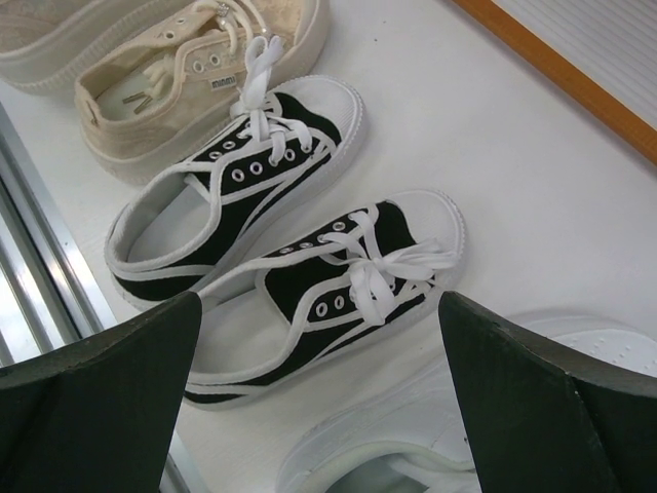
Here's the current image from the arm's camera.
i need the depth for pixel (74, 115)
Answer in a sentence.
=> I'd estimate 36.9 centimetres.
How far is pixel (74, 54) from me, looking through this camera? Answer in a sentence.
=> That's 31.3 centimetres.
Tell me the distance from the camera to pixel (71, 72). Answer in a sentence.
=> Its depth is about 31.9 centimetres.
Say the depth of pixel (327, 104). Answer in a sentence.
=> Its depth is about 32.6 centimetres.
Which object, pixel (580, 198) or pixel (95, 357), has more distance to the camera? Answer in a sentence.
=> Pixel (580, 198) sits farther back.
What depth would a depth sensor at the camera report for pixel (193, 327)? Tell me briefly.
=> Approximately 14.3 centimetres.
How long would a straight line from pixel (95, 357) to pixel (193, 327) be? Tell me briefly.
=> Approximately 5.7 centimetres.
